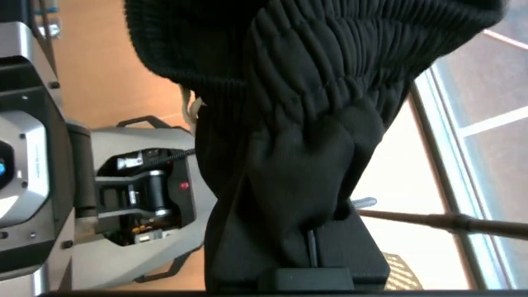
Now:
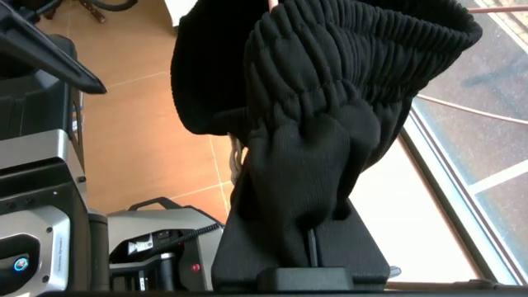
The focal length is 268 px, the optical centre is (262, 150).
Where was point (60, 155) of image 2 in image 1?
[24, 54]
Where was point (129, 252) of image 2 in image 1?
[119, 167]
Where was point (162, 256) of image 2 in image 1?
[151, 173]
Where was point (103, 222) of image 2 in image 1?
[85, 134]
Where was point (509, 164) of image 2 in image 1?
[506, 110]
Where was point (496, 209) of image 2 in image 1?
[479, 153]
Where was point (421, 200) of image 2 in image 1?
[410, 139]
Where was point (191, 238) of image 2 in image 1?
[180, 158]
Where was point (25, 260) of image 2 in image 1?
[1, 165]
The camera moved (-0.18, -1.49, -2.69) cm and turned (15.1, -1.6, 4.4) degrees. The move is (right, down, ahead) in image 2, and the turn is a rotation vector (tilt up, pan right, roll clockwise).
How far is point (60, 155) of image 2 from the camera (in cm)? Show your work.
Match in image 1: (24, 54)
Lens distortion: small
Corrected for the turn = (24, 54) rotated by (-15.1, 1.6, -4.4) degrees = (44, 146)
Parallax in x = 44 - 60 = -16 px
Pixels from centre = 44 - 262 = -218 px
Depth = (focal length * move right - pixels from centre * move ahead) / parallax = (268 * (-0.18) - (-218) * (-2.69)) / (-16) = (-48.24 - 586.42) / (-16) = -634.66 / (-16) = 39.7 cm
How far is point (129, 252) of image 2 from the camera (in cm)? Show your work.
Match in image 1: (119, 167)
Lens distortion: small
Corrected for the turn = (119, 167) rotated by (-15.1, 1.6, -4.4) degrees = (125, 251)
Parallax in x = 125 - 129 = -4 px, too small to triangulate
Depth by eye: about 98.4 cm
